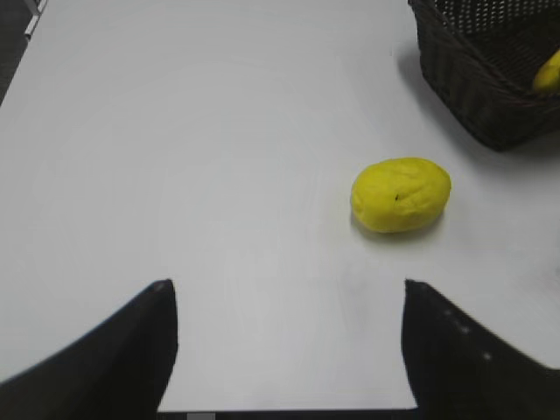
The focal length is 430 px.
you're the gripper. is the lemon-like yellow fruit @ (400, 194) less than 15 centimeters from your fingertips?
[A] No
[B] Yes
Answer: [A] No
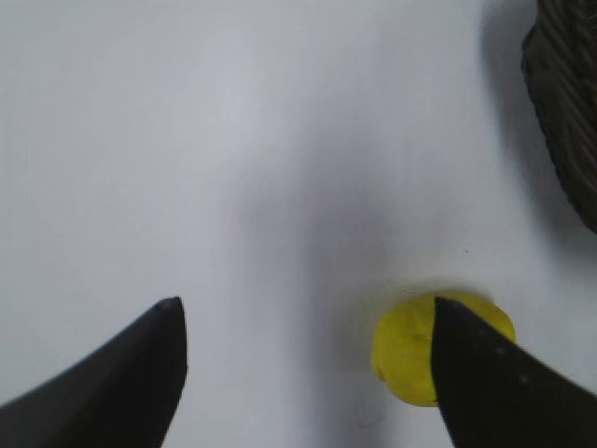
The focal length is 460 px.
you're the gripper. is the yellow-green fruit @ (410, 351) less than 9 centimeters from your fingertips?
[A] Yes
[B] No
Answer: [B] No
